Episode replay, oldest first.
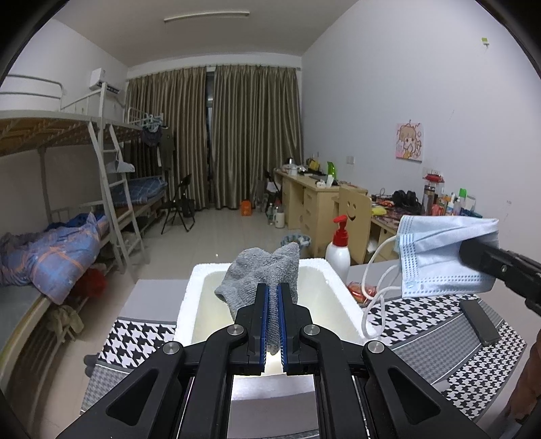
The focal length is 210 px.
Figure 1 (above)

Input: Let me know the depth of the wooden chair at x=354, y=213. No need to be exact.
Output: around 119 cm
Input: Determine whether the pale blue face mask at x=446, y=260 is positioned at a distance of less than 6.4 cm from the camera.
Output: nope
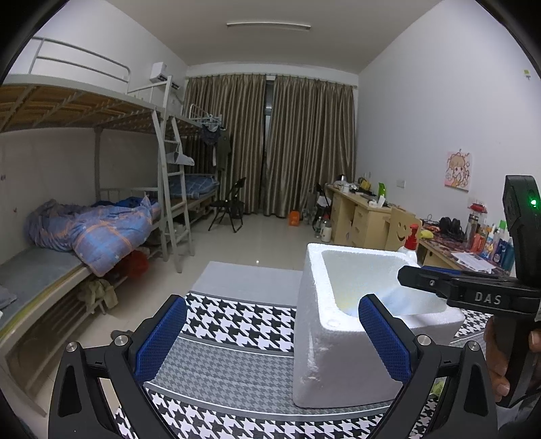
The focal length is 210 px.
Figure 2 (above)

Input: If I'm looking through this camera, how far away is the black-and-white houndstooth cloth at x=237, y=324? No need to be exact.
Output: around 34 cm
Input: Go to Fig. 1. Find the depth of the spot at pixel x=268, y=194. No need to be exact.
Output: around 319 cm
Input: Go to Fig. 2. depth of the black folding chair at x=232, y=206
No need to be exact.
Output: around 326 cm
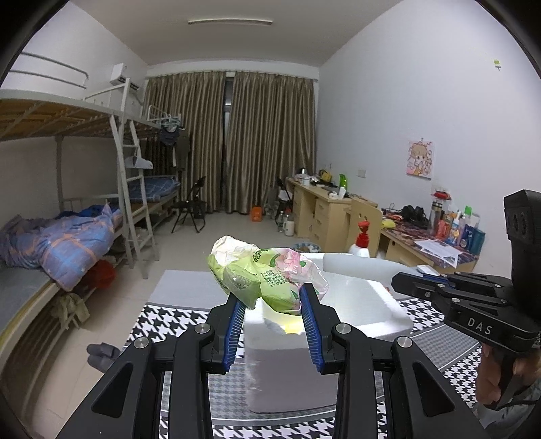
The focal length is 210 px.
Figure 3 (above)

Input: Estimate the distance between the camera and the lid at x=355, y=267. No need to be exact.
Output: around 17 cm
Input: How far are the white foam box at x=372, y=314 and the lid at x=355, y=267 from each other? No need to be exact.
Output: around 10 cm
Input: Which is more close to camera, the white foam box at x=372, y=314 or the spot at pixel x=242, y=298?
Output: the spot at pixel x=242, y=298
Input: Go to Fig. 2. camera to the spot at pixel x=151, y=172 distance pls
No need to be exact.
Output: around 283 cm
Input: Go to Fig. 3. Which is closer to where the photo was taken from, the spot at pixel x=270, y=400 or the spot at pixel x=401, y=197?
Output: the spot at pixel x=270, y=400
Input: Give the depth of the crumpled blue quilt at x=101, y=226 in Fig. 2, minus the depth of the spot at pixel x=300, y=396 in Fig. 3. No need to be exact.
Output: 75 cm
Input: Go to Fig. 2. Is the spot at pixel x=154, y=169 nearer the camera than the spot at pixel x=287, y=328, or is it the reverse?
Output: the spot at pixel x=287, y=328
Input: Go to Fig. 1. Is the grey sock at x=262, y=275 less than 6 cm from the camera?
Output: nope
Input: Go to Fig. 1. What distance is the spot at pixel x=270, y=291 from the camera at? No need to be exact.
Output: around 12 cm
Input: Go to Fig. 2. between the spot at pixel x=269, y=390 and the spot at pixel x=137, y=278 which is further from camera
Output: the spot at pixel x=137, y=278
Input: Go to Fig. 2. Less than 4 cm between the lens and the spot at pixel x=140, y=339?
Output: nope
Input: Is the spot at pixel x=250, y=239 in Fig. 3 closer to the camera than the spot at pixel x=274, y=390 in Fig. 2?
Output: nope
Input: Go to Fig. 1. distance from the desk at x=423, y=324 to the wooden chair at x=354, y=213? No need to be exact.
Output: around 94 cm
